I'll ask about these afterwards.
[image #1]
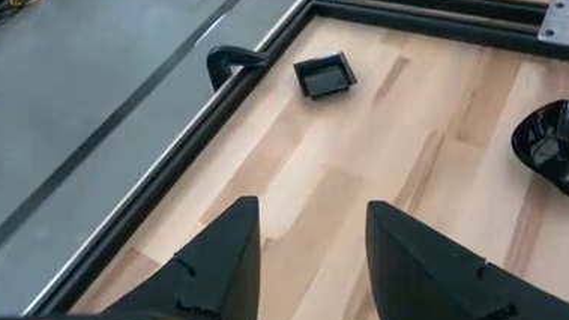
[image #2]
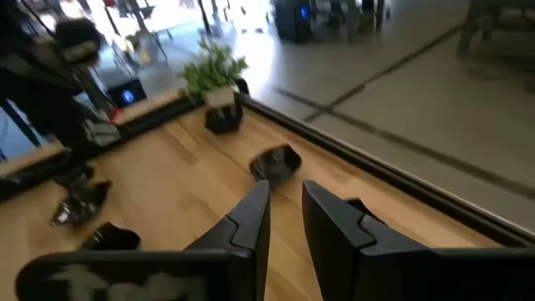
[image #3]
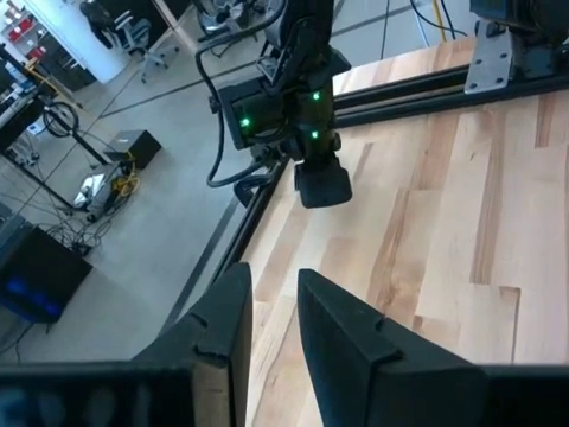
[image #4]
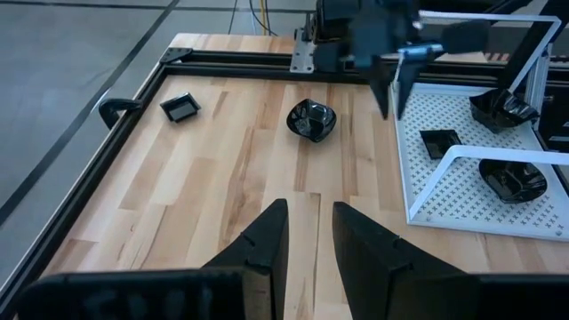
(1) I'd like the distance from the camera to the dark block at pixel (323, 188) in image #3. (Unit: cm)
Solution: 47.4 centimeters, roughly.
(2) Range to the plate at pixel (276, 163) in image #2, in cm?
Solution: I'd say 47.2 centimeters.
